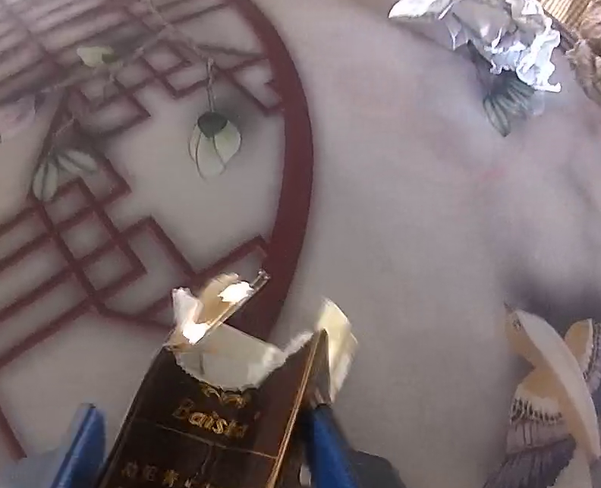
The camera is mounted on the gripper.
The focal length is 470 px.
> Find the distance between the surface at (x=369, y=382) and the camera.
0.144 metres from the camera.
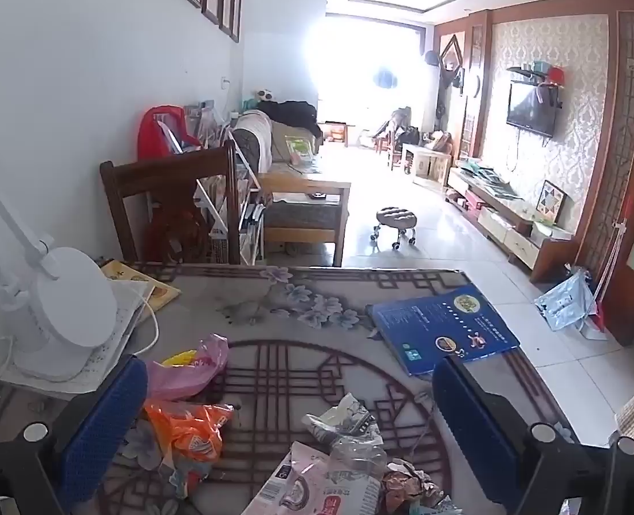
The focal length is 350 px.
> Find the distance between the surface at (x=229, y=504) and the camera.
0.303 metres from the camera.
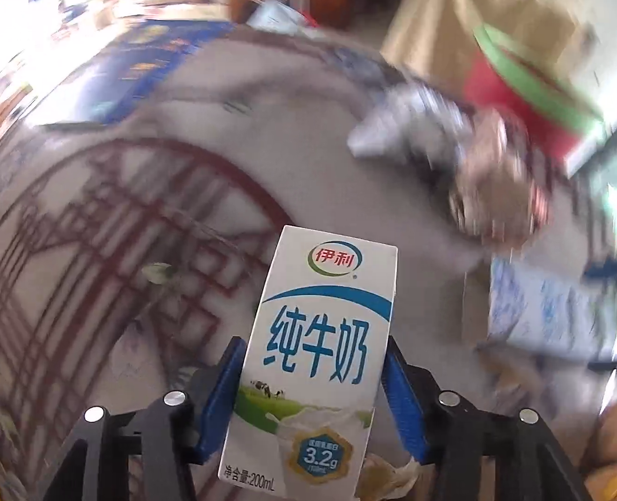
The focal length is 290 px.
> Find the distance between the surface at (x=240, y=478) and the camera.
0.079 metres from the camera.
